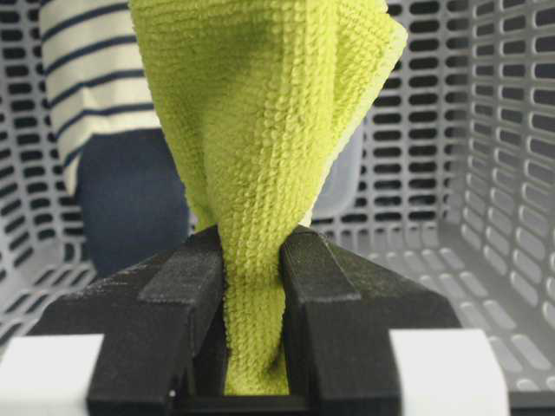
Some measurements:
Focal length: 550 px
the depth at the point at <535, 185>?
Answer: It's about 28.9 centimeters away.
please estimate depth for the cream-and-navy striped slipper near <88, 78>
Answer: About 31.9 centimeters from the camera.
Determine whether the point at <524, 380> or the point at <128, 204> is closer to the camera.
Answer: The point at <524, 380>.
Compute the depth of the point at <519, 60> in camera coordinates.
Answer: Roughly 29.8 centimeters.
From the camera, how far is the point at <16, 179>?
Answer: About 37.8 centimeters from the camera.
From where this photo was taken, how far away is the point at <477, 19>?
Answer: 34.4 centimeters or so.
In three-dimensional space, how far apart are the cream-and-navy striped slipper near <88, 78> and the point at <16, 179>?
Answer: approx 10.6 centimeters
